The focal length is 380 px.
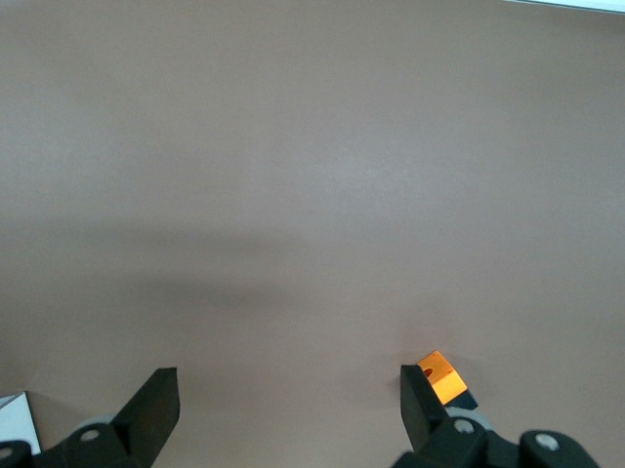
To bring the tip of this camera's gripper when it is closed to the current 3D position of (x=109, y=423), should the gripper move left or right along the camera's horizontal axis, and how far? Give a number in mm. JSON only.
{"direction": "left", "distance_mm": 51}

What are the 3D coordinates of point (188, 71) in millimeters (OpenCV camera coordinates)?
(-185, -241, 550)

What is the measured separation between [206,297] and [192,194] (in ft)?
0.522

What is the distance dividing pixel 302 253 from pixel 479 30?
424 mm

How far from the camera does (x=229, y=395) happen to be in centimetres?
59.5

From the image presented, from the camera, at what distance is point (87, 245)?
1.868 feet

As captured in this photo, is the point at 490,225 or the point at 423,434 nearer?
the point at 423,434

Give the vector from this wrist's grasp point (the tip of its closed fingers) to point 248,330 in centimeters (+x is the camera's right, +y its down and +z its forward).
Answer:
(-9.2, 8.7, 42.2)

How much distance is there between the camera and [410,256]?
580 millimetres

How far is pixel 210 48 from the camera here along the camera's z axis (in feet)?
1.798

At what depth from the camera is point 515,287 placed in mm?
587

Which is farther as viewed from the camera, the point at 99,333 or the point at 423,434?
the point at 99,333

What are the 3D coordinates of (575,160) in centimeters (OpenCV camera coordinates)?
(39.9, -11.5, 57.2)

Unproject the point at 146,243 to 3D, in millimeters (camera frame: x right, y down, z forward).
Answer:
(-255, 12, 571)

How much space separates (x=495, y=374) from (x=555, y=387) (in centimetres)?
10.1

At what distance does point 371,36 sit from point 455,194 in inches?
10.45

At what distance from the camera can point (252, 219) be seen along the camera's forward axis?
571 millimetres

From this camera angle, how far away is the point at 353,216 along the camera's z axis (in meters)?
0.574

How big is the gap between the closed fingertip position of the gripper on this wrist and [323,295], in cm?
42.2

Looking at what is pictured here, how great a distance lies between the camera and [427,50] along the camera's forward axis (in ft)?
1.817

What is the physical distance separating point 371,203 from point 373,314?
17.2 centimetres

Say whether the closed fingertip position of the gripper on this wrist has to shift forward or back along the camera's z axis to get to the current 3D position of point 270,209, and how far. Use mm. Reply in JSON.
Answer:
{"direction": "forward", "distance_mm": 406}

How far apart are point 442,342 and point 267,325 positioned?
0.910 feet

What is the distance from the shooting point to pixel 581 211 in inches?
22.80

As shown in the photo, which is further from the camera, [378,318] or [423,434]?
[378,318]
